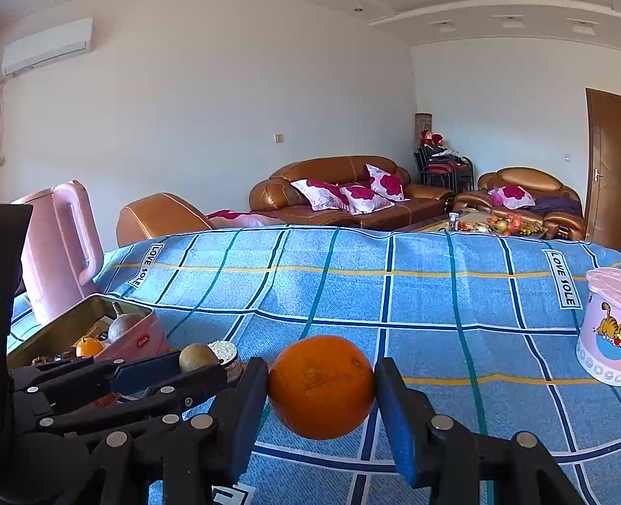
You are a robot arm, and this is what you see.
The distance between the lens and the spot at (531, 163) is 9.6 ft.
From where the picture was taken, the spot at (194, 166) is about 7.5 ft away.
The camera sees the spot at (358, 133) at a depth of 11.0 ft.
